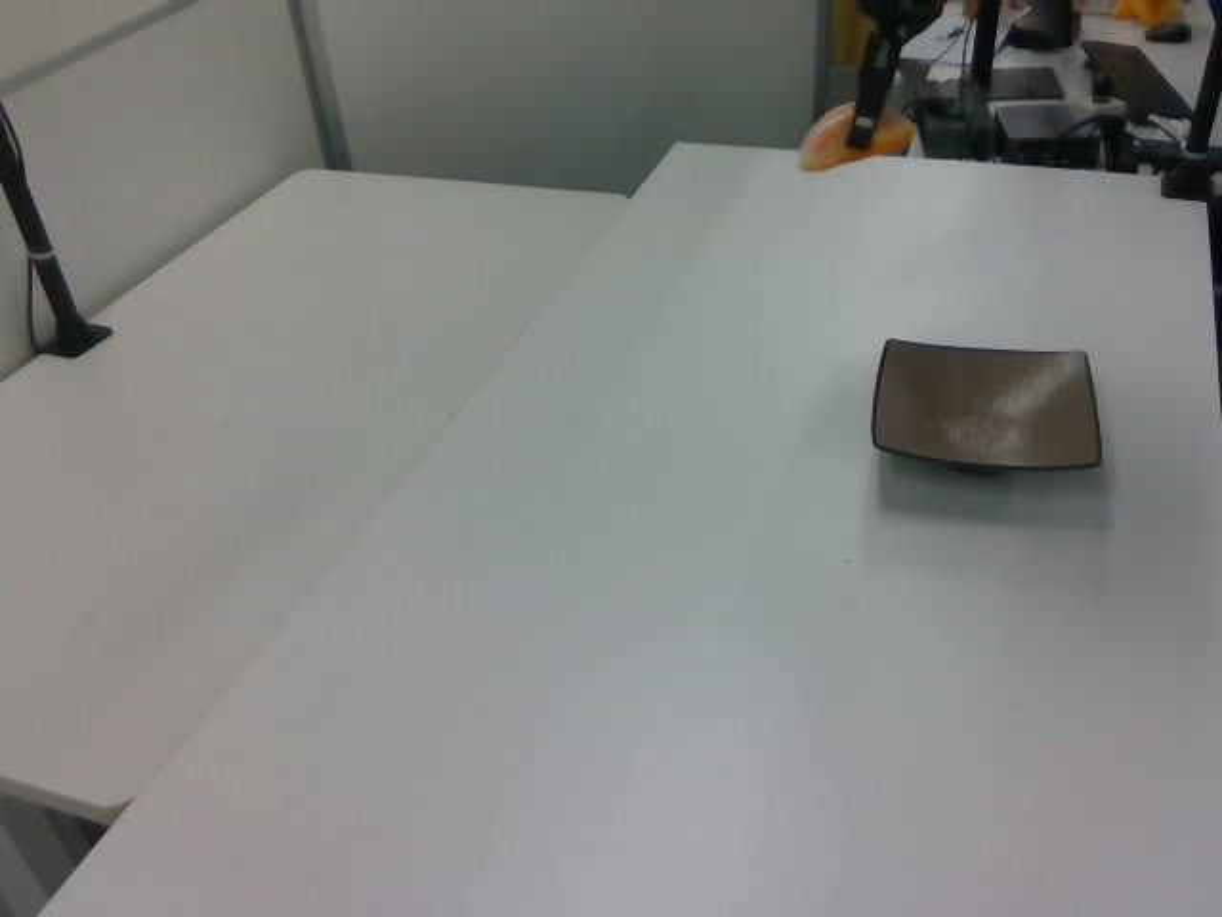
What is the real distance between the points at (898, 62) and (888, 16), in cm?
5.1
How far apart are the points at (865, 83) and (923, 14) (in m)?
0.080
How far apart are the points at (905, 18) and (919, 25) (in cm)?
1.8
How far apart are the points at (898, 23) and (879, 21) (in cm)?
1.8
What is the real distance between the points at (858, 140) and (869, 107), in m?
0.043
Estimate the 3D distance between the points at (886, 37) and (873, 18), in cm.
2.2
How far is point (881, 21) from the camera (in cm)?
110.6
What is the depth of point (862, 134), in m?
1.178
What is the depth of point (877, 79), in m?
1.111
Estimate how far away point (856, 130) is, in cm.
117.7
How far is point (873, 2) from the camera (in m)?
1.103
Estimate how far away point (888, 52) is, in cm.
111.2
